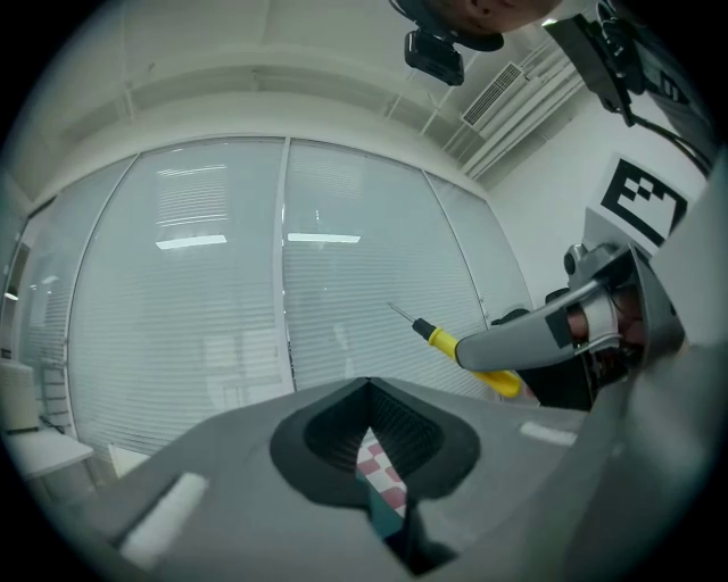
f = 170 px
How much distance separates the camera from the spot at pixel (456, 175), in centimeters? ~154.5 centimeters.
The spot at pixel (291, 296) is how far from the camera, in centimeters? ~54.6 centimeters.
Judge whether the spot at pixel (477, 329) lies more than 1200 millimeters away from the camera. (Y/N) N.
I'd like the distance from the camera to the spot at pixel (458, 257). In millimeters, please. ~983 millimeters.
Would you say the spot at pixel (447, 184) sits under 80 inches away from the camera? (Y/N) Y.
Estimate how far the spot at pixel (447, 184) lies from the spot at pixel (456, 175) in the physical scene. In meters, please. ~0.447 meters.
